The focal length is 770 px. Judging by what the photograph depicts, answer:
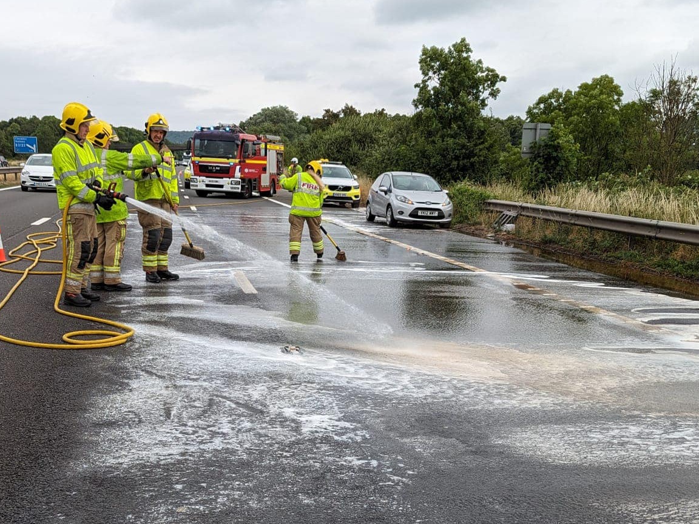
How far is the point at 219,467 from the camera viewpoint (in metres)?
3.76

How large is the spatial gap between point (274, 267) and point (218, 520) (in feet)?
27.6

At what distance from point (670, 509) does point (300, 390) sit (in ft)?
7.84

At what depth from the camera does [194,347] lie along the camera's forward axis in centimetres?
619

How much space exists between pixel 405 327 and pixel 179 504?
13.8 feet

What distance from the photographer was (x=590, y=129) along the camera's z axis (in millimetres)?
73562

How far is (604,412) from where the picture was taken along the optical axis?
486 centimetres

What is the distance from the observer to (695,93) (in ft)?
86.6

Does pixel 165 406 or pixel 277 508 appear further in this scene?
pixel 165 406

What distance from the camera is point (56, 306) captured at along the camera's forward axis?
7515 mm

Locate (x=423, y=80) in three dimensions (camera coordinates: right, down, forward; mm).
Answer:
(3152, -7722, 33022)

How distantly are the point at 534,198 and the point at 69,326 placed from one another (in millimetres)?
17387

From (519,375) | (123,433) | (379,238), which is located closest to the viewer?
(123,433)

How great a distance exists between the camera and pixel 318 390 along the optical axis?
16.6 feet

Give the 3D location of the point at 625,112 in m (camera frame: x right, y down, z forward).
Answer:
(27.02, -14.67, 76.83)

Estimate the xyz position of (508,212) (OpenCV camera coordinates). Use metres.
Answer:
(3.93, -1.23, 19.35)

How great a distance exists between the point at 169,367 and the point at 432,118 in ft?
94.0

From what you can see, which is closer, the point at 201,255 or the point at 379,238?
the point at 201,255

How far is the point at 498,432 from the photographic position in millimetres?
4392

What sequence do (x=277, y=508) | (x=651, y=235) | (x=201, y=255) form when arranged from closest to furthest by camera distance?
(x=277, y=508) < (x=201, y=255) < (x=651, y=235)

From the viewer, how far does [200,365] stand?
5.65 meters

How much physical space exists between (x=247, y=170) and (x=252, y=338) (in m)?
27.5

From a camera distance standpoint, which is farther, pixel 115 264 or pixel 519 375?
pixel 115 264
